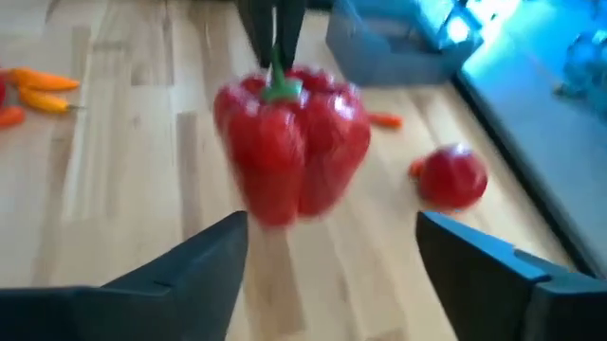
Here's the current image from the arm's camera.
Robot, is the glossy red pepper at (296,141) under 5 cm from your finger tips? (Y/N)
Y
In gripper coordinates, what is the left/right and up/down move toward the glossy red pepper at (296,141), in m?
Go 0.015 m left and 0.026 m up.
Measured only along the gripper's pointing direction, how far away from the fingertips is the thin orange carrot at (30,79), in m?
Approximately 0.199 m.
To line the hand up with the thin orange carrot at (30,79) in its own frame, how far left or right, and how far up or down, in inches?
Shift 10.6 in left and 1.5 in up.
